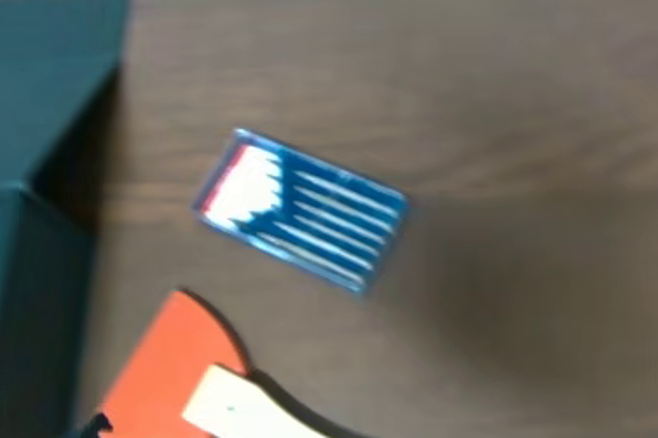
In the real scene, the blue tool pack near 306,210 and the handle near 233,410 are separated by 14 cm, point to point.
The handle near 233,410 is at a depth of 32 cm.
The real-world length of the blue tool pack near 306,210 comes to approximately 13 cm.
